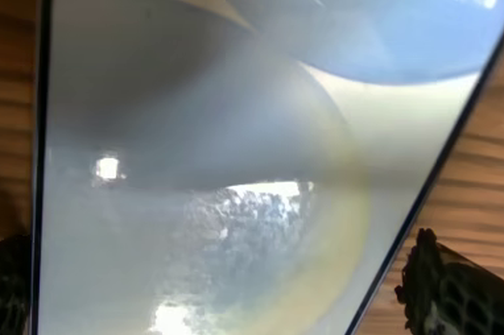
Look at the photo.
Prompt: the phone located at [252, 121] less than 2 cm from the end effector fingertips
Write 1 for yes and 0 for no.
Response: 0

